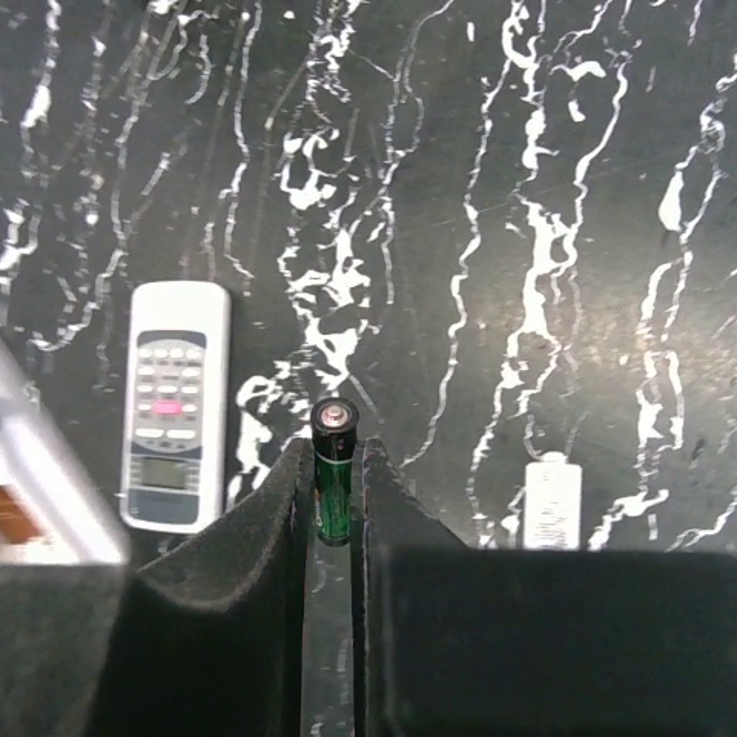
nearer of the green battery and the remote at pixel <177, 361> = green battery
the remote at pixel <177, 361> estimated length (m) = 0.133
